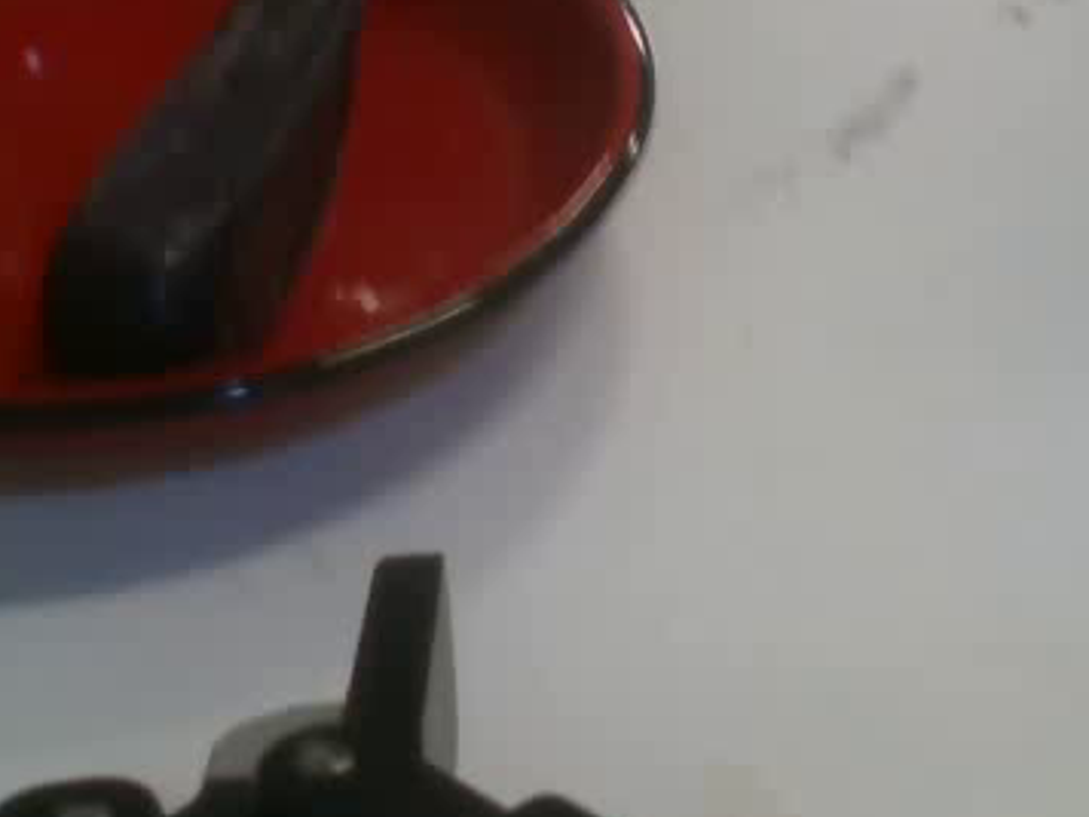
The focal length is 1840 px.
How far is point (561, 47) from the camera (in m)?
0.438
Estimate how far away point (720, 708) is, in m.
0.313
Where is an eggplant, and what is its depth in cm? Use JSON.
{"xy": [178, 258], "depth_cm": 33.8}
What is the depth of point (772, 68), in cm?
48.3
